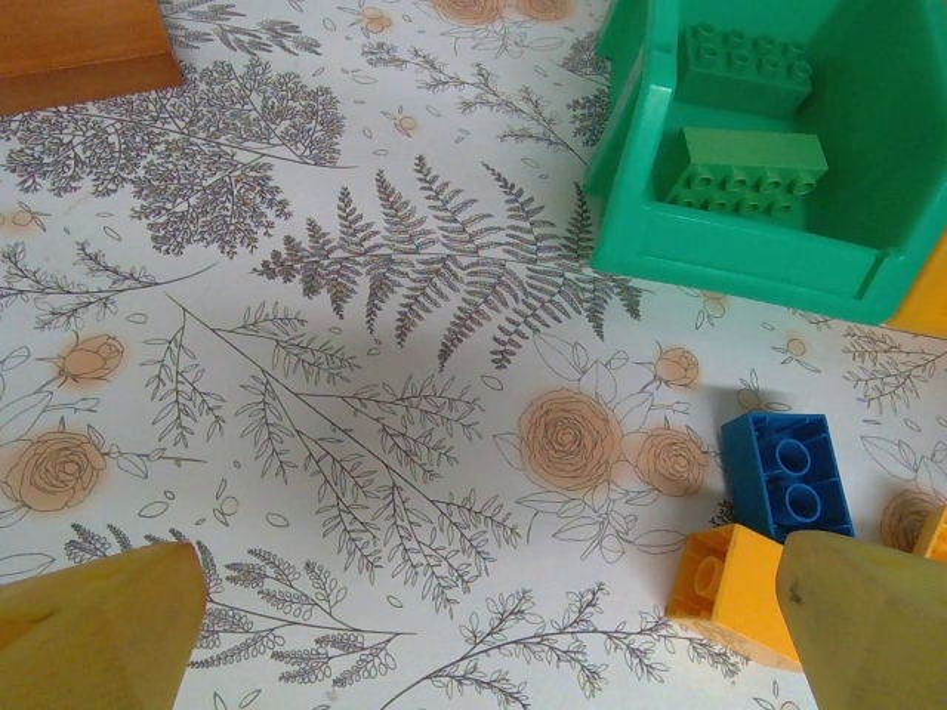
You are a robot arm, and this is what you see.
- i need to know: does the studs-up orange brick at <725, 587> go farther from the camera or closer to the camera when it's moved to the small green brick at <731, 70>?
- farther
- fingertips short of the blue brick at <780, 469> after moving the gripper 3.9 cm forward? Write 1 for yes and 0 for no.
- 1
- If we want the gripper farther from the studs-up orange brick at <725, 587>, do we nudge it right or left?
- left
- So, are my fingers currently right of the blue brick at <780, 469>? Write 1 for yes and 0 for no.
- 0
- Assuming the small green brick at <731, 70> does not move, does the gripper need to slide leftward to line up with it? Write 1 for yes and 0 for no.
- 0
- Should the gripper go up or down in the frame to approach the small green brick at <731, 70>?
- up
